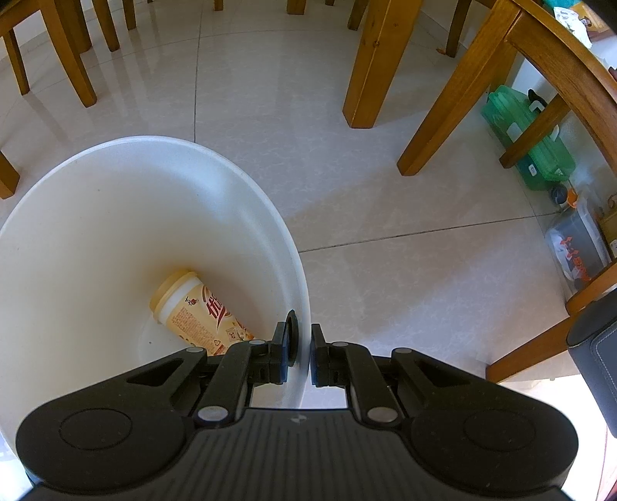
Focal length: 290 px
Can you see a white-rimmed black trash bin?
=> no
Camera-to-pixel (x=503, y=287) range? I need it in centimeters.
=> about 52 cm
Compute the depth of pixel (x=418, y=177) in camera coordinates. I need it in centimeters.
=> about 55 cm
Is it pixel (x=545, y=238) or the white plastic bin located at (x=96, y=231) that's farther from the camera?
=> pixel (x=545, y=238)
